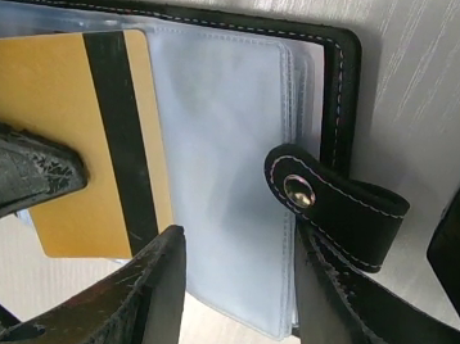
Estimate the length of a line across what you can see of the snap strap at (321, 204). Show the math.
True size ≈ 3.5 cm
Edges: (266, 178), (393, 240)
Apparent size = √((393 − 266)² + (240 − 178)²) = 141 px
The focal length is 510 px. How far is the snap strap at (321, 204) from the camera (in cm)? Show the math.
Depth = focal length × true size ÷ apparent size = 510 × 3.5 ÷ 141 = 12.7 cm
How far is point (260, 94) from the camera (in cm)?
13.2
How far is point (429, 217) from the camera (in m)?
0.130
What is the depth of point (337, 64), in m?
0.121
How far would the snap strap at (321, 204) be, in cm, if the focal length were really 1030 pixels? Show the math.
Depth = focal length × true size ÷ apparent size = 1030 × 3.5 ÷ 141 = 25.6 cm
